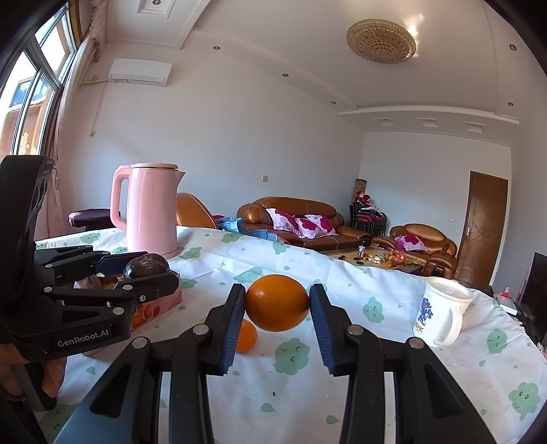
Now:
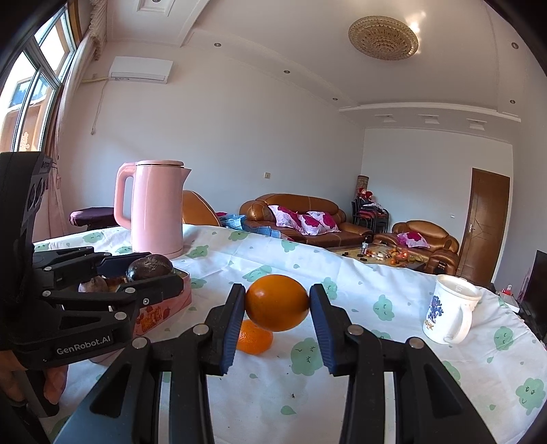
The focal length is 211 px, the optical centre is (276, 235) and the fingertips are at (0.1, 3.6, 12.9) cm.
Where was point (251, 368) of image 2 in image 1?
[235, 365]
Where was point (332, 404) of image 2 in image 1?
[314, 404]
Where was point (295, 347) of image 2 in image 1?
[280, 346]
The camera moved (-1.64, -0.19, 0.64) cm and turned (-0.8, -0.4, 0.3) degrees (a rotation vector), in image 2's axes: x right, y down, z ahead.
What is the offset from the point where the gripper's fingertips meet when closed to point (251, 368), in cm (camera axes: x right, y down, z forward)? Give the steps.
In image 1: (235, 365)
Lens distortion: too large to triangulate
Depth by eye ~ 19.5 cm
Right of the camera ~ -2.7 cm
Down from the camera ~ 14.4 cm
Offset = (right, down, depth) - fingertips = (-2.7, 14.4, 19.5) - (0.1, 3.6, 12.9) = (-2.8, 10.8, 6.6) cm
Between the fingers? no
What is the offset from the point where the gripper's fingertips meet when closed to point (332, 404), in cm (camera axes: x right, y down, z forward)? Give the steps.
In image 1: (314, 404)
Lens distortion: too large to triangulate
Depth by eye ~ 15.0 cm
Right of the camera ~ 5.5 cm
Down from the camera ~ 16.6 cm
Offset = (right, down, depth) - fingertips = (5.5, 16.6, 15.0) - (0.1, 3.6, 12.9) = (5.4, 13.0, 2.1) cm
Between the fingers? no
